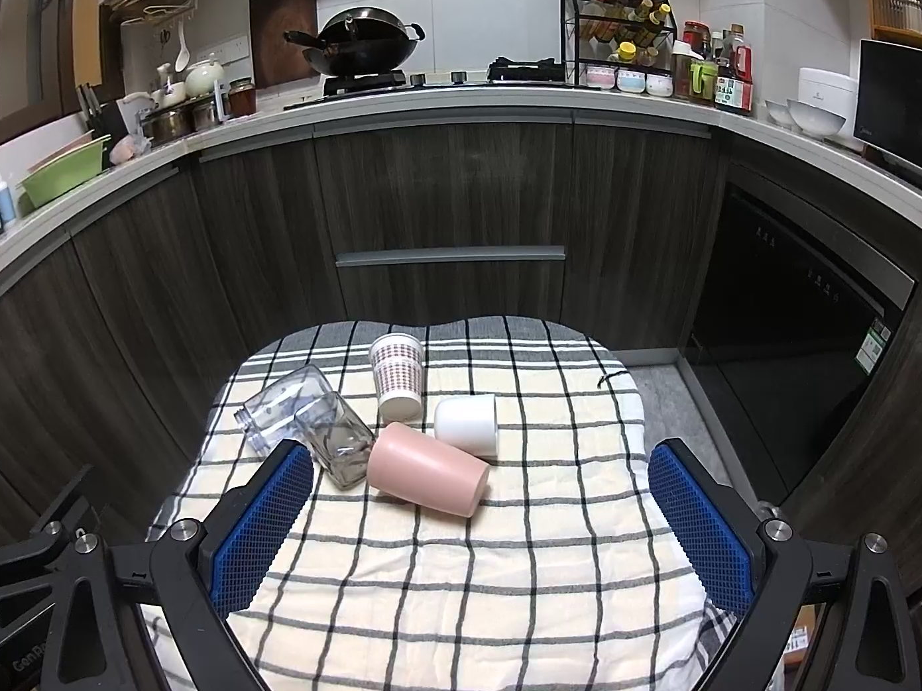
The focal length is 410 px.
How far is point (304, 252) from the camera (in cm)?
100.1
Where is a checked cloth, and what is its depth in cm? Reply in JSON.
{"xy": [560, 608], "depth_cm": 29.6}
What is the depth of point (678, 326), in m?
1.16
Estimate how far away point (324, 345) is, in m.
0.62
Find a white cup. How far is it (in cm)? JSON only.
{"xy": [464, 423], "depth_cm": 41.4}
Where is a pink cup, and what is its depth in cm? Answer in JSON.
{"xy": [416, 468], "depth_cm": 36.4}
